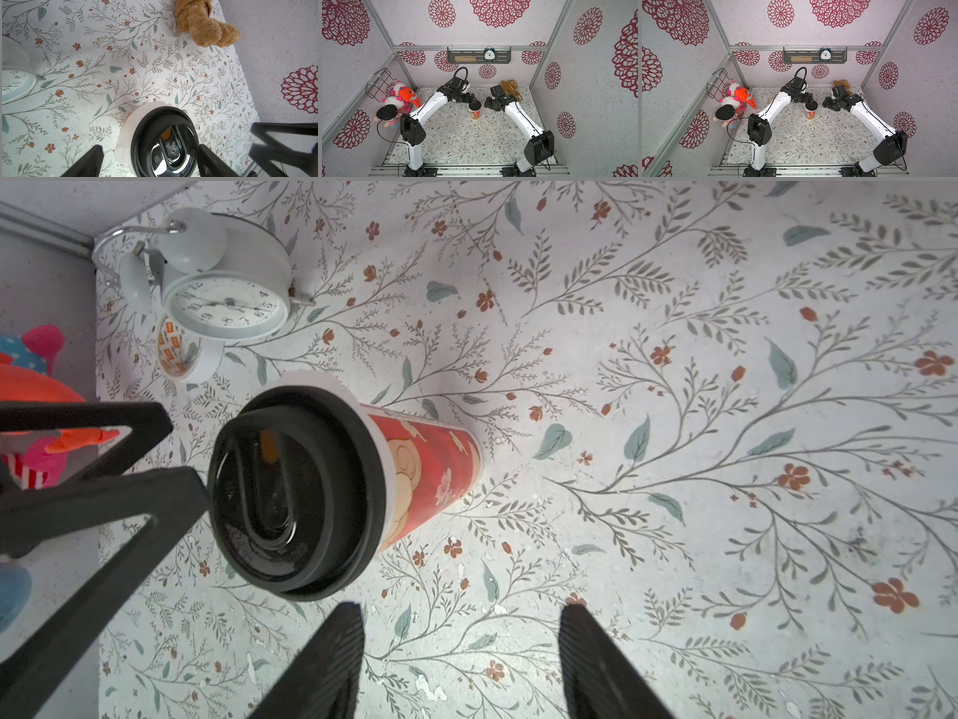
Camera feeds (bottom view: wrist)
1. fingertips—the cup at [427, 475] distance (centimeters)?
11.5 cm.
